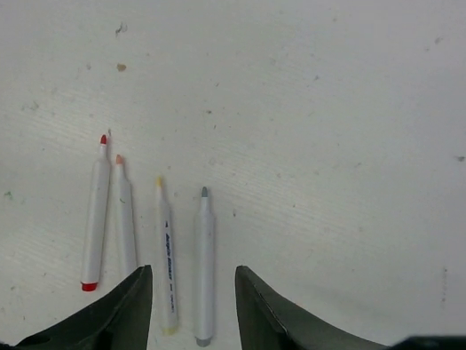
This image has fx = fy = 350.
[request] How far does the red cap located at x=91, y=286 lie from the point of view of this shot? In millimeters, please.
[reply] The depth of the red cap located at x=91, y=286 is 250 millimetres.
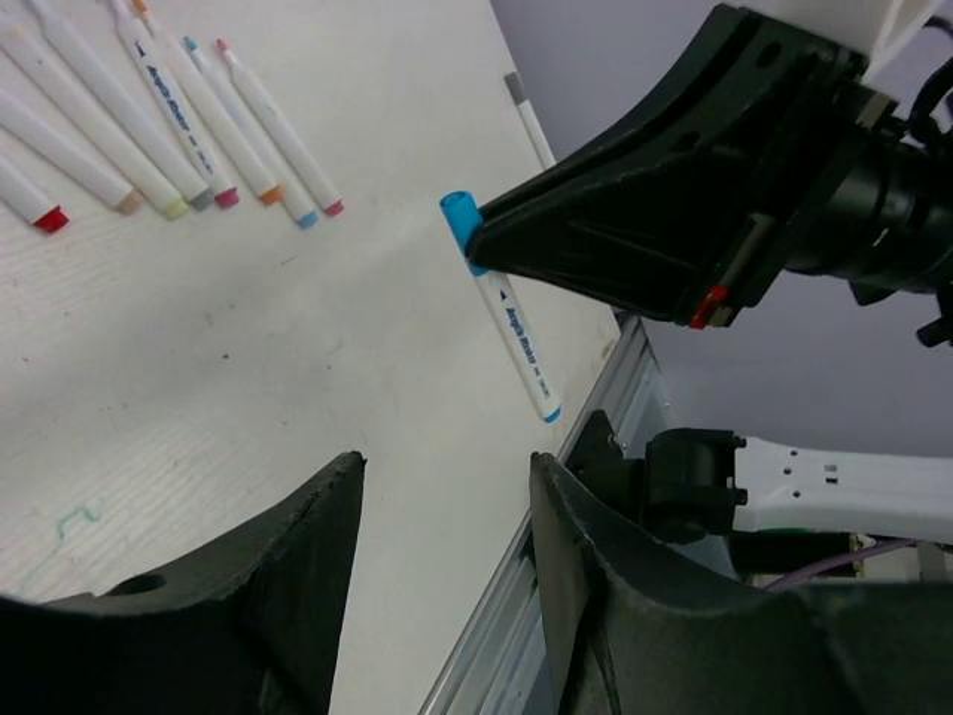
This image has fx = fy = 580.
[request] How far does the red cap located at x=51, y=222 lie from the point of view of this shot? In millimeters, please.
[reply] The depth of the red cap located at x=51, y=222 is 235 millimetres.
